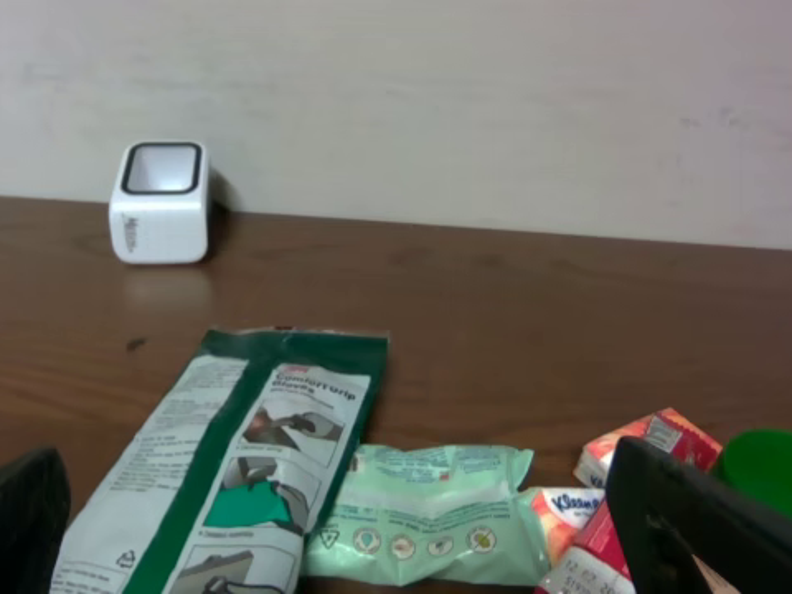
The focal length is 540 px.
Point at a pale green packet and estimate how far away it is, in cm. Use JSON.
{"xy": [429, 520], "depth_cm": 25.9}
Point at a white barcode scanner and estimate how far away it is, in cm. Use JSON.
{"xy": [159, 200], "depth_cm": 48.9}
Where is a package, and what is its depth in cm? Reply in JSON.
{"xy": [210, 502], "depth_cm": 25.5}
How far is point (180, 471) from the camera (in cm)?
27.9
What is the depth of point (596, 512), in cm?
25.3
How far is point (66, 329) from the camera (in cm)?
41.8
